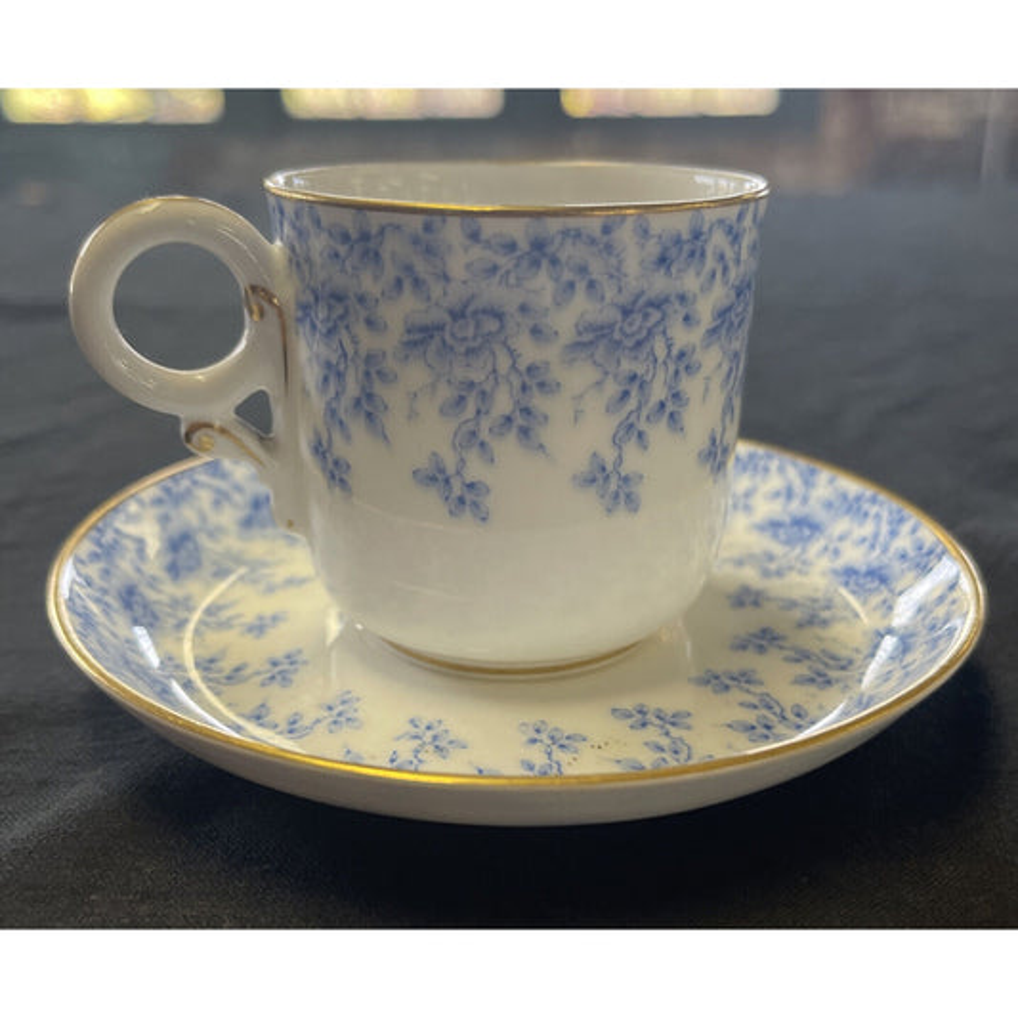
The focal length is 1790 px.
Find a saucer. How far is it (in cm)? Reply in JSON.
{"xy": [522, 747], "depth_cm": 23.7}
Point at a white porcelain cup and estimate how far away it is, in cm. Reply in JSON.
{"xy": [472, 386], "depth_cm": 23.0}
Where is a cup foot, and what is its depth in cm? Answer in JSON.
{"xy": [509, 665], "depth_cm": 25.0}
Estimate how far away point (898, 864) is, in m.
0.224
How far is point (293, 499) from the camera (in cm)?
25.9
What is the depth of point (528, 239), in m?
0.224
